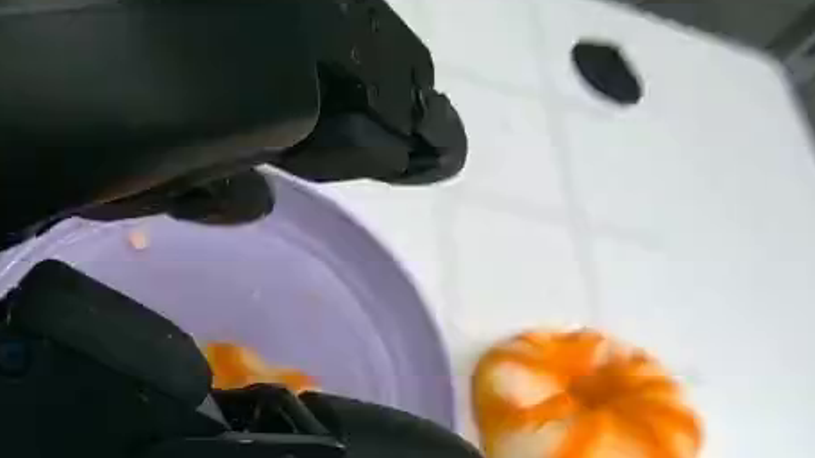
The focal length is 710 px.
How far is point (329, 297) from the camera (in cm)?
30.6
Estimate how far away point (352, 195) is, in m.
0.35
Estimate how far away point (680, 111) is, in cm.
48.2
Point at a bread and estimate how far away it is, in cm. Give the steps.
Pixel: (590, 435)
Edge pixels: (479, 441), (703, 441)
Size in the image = 703 - 479 = 224 px
Real size: about 9.5 cm
Depth = focal length * real size / size in the image = 710 * 9.5 / 224 = 30.1 cm
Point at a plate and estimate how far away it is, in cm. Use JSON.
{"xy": [413, 339], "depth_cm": 29.6}
